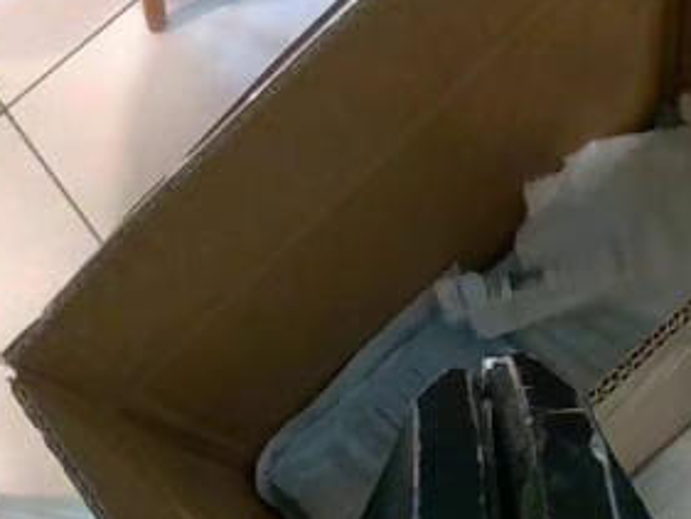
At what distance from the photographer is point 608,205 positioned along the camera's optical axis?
64.7 cm

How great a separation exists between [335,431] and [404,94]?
25.1cm

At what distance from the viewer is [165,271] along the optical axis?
0.49m

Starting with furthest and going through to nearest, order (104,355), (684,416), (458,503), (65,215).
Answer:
(65,215) → (684,416) → (104,355) → (458,503)

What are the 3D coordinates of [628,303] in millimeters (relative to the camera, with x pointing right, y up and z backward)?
(183, -28, -640)

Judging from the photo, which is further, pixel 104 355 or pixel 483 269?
pixel 483 269

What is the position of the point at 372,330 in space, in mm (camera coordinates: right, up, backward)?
(18, -47, -661)

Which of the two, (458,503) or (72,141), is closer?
(458,503)

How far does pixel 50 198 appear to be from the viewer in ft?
3.13

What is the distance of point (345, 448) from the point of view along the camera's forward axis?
2.143ft

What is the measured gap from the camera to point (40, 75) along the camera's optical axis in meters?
1.01

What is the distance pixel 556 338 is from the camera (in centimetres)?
64.7

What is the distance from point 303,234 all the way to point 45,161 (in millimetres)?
514

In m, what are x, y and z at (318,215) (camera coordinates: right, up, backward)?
(-0.014, 0.023, -0.530)

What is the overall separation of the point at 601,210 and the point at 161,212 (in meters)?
0.32

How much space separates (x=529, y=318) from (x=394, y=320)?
0.09 m

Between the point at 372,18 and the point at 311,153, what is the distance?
2.91 inches

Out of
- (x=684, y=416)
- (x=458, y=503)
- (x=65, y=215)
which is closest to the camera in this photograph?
(x=458, y=503)

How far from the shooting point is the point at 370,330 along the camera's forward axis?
0.66 metres

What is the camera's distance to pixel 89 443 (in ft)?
1.54

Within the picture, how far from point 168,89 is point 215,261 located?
0.49m

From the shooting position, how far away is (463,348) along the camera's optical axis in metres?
0.66

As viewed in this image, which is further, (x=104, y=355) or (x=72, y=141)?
(x=72, y=141)
